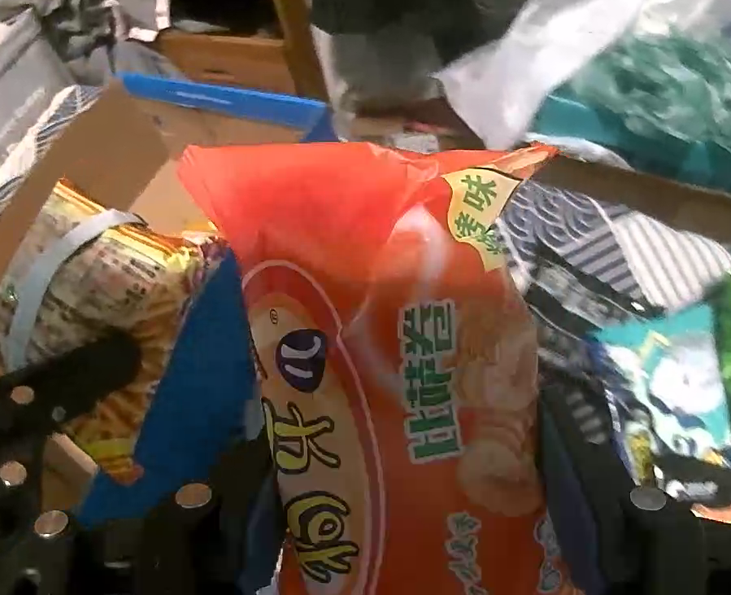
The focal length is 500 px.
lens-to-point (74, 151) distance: 36.1 cm
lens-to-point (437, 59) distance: 77.5 cm
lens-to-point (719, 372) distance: 25.3 cm
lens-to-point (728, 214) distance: 41.8 cm
